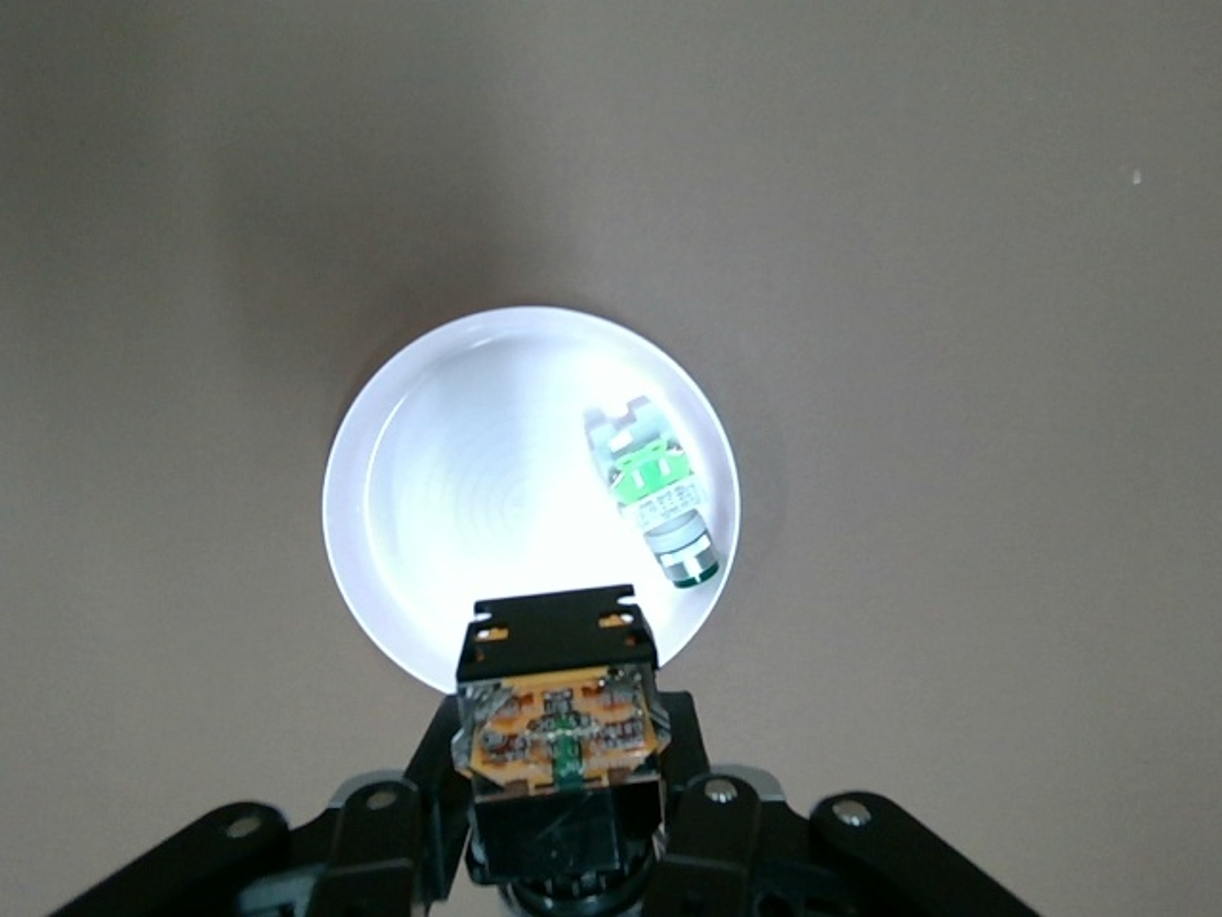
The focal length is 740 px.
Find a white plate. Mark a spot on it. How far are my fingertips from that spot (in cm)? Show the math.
Where the fingertips would meet: at (566, 730), depth ≈ 16.4 cm
White plate: at (464, 495), depth ≈ 33.8 cm
Forward = object depth − fingertip depth = 33.8 − 16.4 = 17.4 cm
Right of the fingertips ≈ -5.8 cm
Down from the fingertips ≈ -4.4 cm
Total distance = √(forward² + right² + down²) = √(17.4² + (-5.8)² + (-4.4)²) = 18.9 cm
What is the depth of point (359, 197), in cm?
31.3
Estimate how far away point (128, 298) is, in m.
0.313
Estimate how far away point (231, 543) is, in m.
0.336
